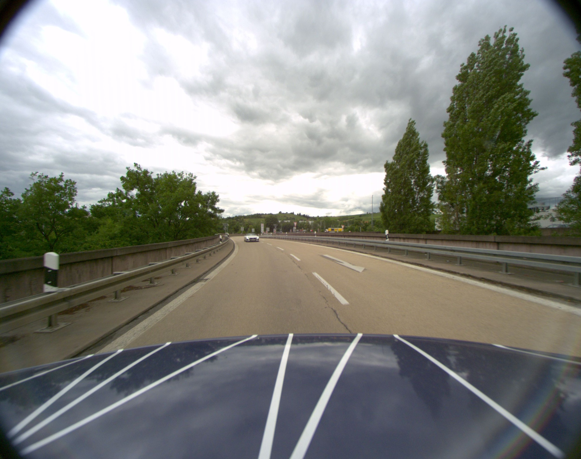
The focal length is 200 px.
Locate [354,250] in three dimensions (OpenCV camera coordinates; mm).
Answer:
(4225, 1260, 13787)

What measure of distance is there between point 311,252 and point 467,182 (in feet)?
46.3

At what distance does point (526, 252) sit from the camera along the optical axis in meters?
5.88

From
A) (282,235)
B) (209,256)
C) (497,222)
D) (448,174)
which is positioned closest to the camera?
(209,256)

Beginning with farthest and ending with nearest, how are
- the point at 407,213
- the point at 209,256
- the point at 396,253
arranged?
1. the point at 407,213
2. the point at 209,256
3. the point at 396,253

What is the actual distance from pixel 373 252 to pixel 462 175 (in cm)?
1211

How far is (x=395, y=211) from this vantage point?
2420cm

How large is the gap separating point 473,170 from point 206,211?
2487 centimetres

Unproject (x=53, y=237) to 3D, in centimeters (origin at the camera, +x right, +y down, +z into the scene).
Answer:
(-1884, 45, 1612)

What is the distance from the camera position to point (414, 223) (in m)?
23.4

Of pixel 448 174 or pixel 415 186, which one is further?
pixel 415 186

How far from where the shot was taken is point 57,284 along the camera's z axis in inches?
166

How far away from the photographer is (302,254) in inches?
540

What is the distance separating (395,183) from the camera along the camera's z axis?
80.5 feet

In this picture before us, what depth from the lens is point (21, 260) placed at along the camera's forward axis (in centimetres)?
1035

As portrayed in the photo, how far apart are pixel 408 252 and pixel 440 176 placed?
50.6 feet

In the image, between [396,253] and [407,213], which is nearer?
[396,253]

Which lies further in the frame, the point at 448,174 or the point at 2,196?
the point at 448,174

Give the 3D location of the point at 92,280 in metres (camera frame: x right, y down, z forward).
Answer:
(-4.91, 1.20, 5.02)

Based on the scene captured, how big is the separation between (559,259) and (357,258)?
654cm

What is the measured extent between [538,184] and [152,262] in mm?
24571

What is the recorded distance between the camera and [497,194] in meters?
15.4

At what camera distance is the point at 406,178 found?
2348 centimetres
